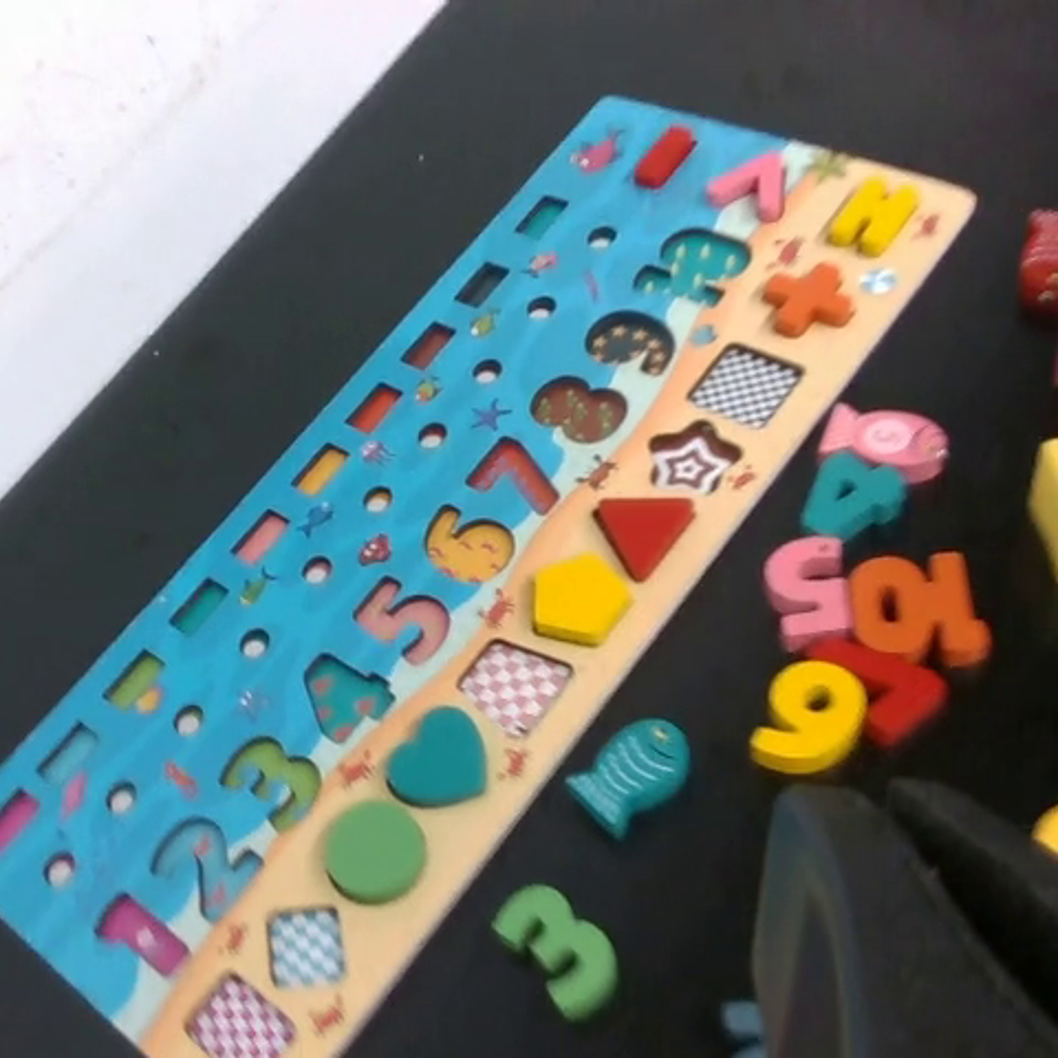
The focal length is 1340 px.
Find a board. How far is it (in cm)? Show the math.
Location: (620, 347)
Edge pixels: (89, 997), (848, 156)
Size in pixels = sqrt((848 - 89)**2 + (997 - 156)**2) = 1133 px
True size ~ 45.2 cm
Depth = focal length * true size / size in pixels = 1340 * 45.2 / 1133 = 53.5 cm
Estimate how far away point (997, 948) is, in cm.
9.3
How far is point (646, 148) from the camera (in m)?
0.614
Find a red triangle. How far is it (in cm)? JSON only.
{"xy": [644, 530], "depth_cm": 48.6}
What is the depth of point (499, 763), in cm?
45.5
